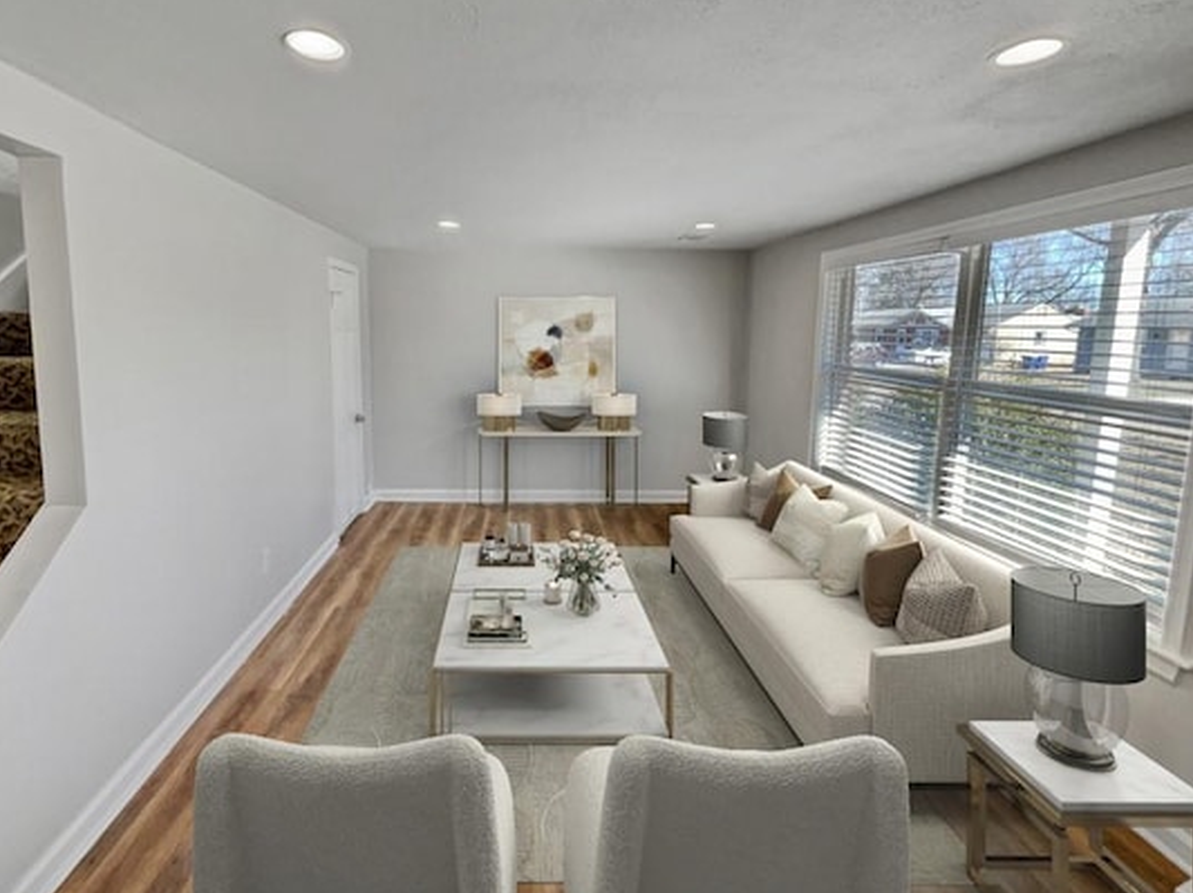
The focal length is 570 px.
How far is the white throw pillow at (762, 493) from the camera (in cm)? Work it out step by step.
Edges: (778, 465), (754, 521)
Real size ≈ 39.5 cm
Apparent size = √((778 − 754)² + (521 − 465)²) = 61 px
Depth = focal length × real size / apparent size = 570 × 39.5 / 61 = 369.1 cm
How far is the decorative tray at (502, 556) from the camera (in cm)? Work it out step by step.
Edges: (477, 554), (535, 554)
Real size ≈ 31.6 cm
Apparent size = 535 − 477 = 58 px
Depth = focal length × real size / apparent size = 570 × 31.6 / 58 = 310.6 cm
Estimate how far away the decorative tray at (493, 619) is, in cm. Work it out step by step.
Edges: (467, 619), (524, 619)
Real size ≈ 24.3 cm
Apparent size = 524 − 467 = 57 px
Depth = focal length × real size / apparent size = 570 × 24.3 / 57 = 243.0 cm
